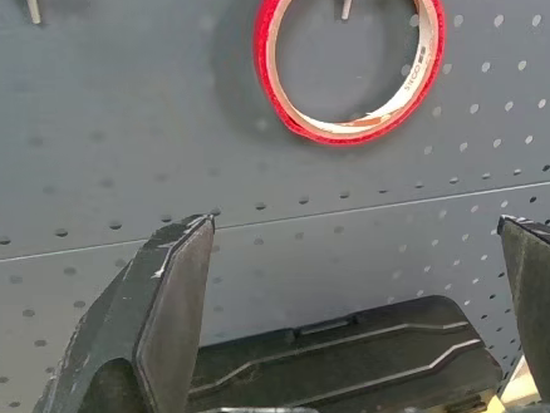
Operator: Tell me the depth offset from point column 117, row 303 to point column 517, row 40.
Robot: 16.5 cm
Operator: Tell me the depth offset from point column 322, row 3 to point column 28, row 367.
Robot: 7.0 cm
Operator: Report the depth value at point column 68, row 207.
Robot: 24.1 cm
Operator: How far back from the lens is point column 308, row 153?
Robot: 25.9 cm
Operator: I'd like to know the distance between point column 68, row 207 and point column 28, row 367.
Robot: 10.8 cm
Operator: How distant is point column 322, row 3 from point column 117, row 303?
Robot: 17.4 cm
Operator: the camera and point column 112, row 160 more than 10 cm apart?
Robot: yes
Operator: How far is it from point column 308, row 153 over to point column 112, row 160?
Robot: 9.5 cm
